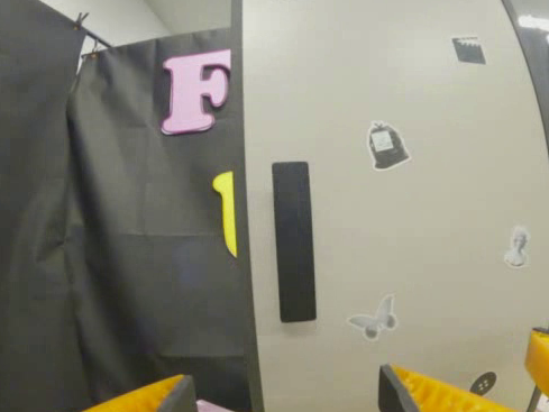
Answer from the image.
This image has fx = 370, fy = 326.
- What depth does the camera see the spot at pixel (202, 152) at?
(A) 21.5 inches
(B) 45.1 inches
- (B)
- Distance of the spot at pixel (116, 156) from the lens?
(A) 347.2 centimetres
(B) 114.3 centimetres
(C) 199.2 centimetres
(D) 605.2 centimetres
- (B)
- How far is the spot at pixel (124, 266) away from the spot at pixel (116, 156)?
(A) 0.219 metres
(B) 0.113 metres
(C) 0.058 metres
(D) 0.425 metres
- (D)
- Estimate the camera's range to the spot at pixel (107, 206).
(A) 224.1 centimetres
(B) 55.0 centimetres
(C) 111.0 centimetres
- (C)
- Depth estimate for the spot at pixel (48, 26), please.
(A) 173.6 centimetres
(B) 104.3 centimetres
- (B)
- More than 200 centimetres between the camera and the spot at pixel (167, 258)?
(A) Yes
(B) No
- (B)
